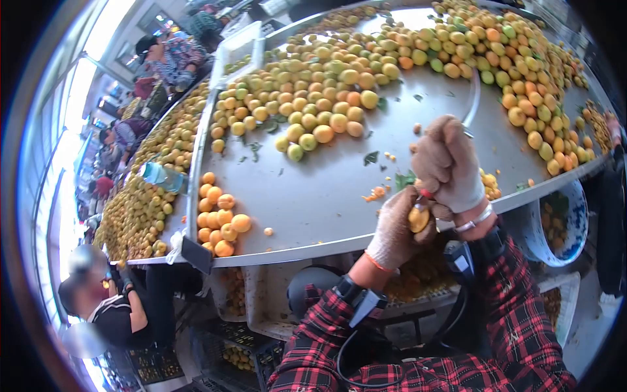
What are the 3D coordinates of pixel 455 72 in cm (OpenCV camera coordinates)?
(37.0, -38.2, 42.4)

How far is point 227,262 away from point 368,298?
41.1 centimetres

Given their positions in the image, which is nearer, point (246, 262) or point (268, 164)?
point (246, 262)

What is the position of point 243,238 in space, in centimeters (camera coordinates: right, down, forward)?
(-26.2, 11.3, 54.9)

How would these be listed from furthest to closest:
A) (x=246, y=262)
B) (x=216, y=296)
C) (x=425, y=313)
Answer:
(x=216, y=296)
(x=425, y=313)
(x=246, y=262)

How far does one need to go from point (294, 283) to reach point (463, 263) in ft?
1.044

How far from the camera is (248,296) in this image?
0.813 meters

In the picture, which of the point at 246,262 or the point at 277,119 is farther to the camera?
the point at 277,119

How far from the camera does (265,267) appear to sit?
37.98 inches

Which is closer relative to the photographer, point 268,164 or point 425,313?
point 268,164

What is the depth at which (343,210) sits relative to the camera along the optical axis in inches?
17.99

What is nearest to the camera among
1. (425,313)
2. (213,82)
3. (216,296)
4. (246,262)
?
(246,262)

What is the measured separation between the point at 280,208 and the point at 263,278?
61.3cm

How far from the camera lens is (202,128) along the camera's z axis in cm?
68.9

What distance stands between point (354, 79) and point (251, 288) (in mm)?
939

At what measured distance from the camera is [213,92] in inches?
30.03

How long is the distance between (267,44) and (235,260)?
113.3 centimetres

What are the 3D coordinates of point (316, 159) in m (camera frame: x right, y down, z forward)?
(-0.040, -0.108, 0.526)

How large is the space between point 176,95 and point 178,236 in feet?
3.746

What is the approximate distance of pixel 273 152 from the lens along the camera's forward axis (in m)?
0.570

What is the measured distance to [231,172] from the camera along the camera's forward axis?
2.030 ft

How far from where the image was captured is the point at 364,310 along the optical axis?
25.0 cm

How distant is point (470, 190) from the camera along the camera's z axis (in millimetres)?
194
